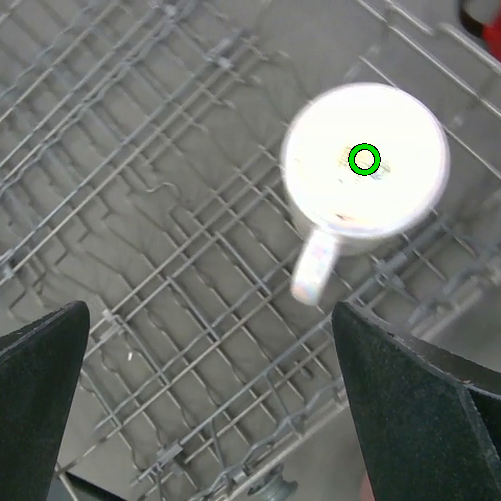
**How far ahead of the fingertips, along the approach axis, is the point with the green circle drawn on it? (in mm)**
About 100 mm along the axis.

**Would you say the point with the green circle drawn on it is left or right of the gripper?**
I'm going with right.

